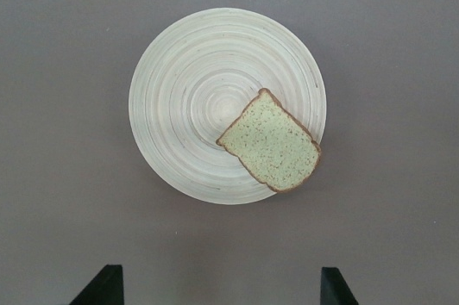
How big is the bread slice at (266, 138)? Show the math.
Real span ≈ 14.0 cm
Edges: (240, 114), (308, 176)
Apparent span = √((308 - 240)² + (176 - 114)²) = 92 px
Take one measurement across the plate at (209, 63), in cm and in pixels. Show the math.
Real span ≈ 30.0 cm
Edges: (161, 177), (288, 31)
Apparent span = √((288 - 161)² + (177 - 31)²) = 194 px
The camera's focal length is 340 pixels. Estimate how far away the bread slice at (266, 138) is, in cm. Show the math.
Distance = focal length · real span / apparent span = 340 · 14.0 / 92 = 51.7 cm
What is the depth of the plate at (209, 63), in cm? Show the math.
Distance = focal length · real span / apparent span = 340 · 30.0 / 194 = 52.6 cm
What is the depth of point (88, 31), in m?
0.514
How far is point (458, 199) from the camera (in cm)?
57.5
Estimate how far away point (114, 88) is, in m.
0.541
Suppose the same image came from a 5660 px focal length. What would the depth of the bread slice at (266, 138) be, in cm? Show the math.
Distance = focal length · real span / apparent span = 5660 · 14.0 / 92 = 861.3 cm
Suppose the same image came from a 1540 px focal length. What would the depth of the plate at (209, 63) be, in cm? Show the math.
Distance = focal length · real span / apparent span = 1540 · 30.0 / 194 = 238.1 cm
